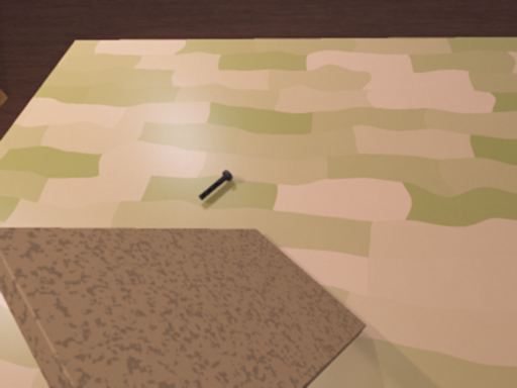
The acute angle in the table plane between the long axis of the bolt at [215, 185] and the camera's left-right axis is 46 deg.
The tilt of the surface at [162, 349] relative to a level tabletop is 52 deg.
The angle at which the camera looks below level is 54 deg.
